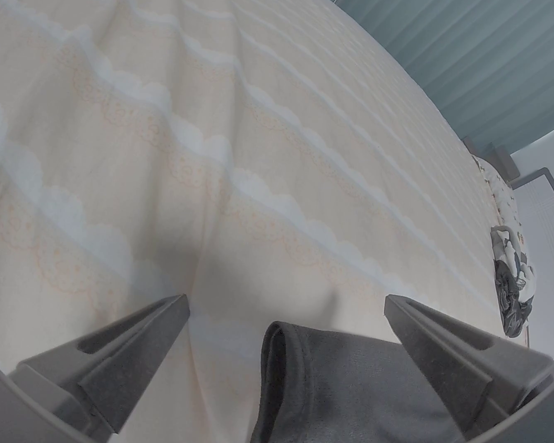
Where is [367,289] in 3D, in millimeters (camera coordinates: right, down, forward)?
(66, 51, 150)

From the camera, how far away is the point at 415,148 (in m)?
0.324

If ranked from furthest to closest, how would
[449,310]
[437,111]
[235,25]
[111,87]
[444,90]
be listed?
[444,90]
[437,111]
[449,310]
[235,25]
[111,87]

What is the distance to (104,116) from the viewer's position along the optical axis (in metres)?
0.089

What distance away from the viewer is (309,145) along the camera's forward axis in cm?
16.7

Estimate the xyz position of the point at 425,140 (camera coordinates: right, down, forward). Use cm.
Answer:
(32.8, -17.1, 39.0)

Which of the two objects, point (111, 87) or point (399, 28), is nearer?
point (111, 87)

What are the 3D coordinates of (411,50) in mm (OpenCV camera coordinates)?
(807, -1000, 894)

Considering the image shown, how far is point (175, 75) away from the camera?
0.380ft

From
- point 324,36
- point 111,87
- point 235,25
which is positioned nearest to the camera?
point 111,87

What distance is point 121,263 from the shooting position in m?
0.079

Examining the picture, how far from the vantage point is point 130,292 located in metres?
0.078

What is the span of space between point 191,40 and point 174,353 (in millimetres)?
216

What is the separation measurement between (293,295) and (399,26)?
1501 millimetres

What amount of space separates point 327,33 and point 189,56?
366mm

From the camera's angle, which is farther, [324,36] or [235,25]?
[324,36]

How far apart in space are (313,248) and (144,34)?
0.204 meters

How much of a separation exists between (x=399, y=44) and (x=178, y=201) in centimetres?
151.4

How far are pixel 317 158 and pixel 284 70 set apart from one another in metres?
0.109

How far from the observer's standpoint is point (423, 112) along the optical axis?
521 millimetres

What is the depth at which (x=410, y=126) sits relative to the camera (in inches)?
14.27

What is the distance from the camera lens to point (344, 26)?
0.468m

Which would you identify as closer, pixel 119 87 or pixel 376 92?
pixel 119 87
